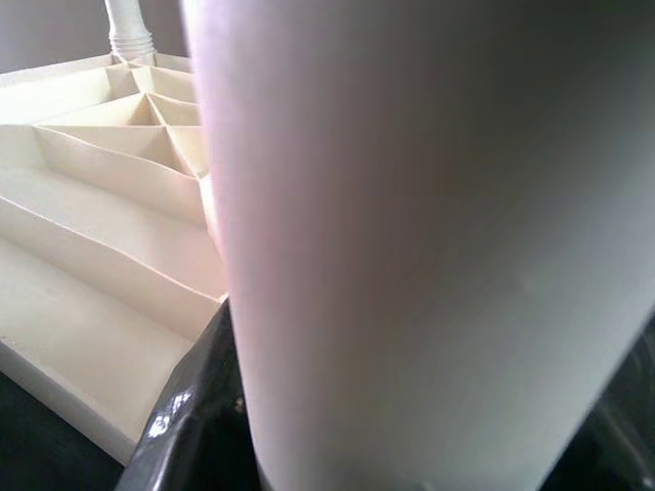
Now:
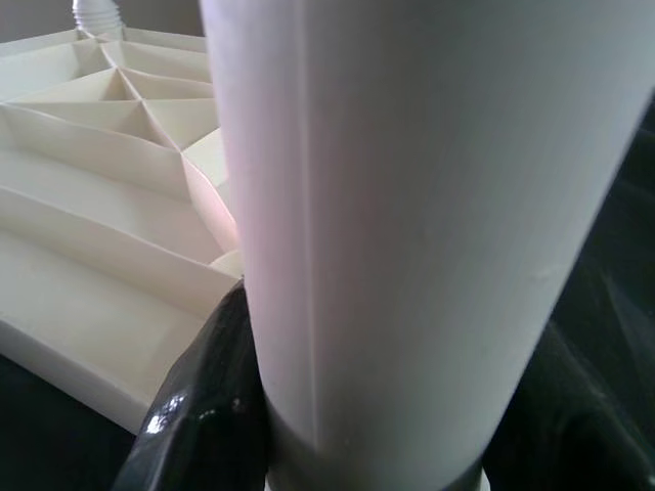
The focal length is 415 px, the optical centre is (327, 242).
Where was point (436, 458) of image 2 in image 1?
out of view
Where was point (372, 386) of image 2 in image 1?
out of view
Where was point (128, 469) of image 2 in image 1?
on the gripper
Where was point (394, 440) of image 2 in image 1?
out of view
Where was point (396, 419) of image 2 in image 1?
out of view
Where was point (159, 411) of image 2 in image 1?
on the gripper
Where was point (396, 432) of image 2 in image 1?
out of view
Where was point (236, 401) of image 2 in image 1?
on the gripper
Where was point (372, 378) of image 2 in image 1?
out of view
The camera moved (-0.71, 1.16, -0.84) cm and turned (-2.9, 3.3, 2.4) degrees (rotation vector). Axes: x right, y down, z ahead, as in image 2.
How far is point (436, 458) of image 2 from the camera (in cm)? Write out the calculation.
In image 1: out of view, so can't triangulate
Estimated depth ≈ 5.7 cm
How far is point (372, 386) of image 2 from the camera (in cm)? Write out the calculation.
In image 1: out of view, so can't triangulate
Estimated depth ≈ 5.2 cm
